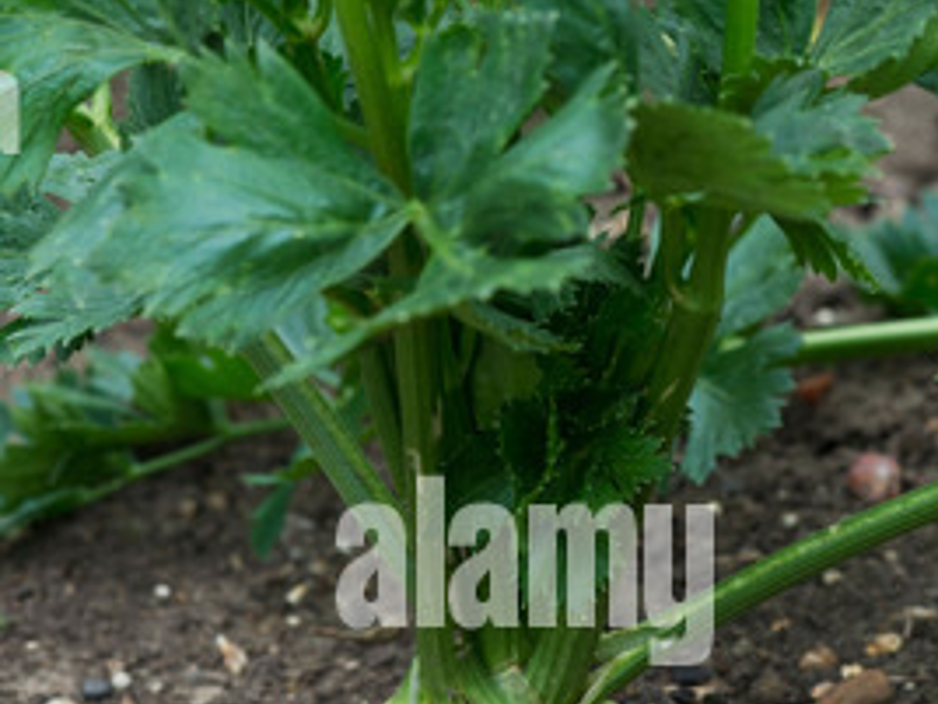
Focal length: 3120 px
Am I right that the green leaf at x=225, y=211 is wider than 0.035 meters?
Yes.
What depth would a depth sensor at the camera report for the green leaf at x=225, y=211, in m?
0.740
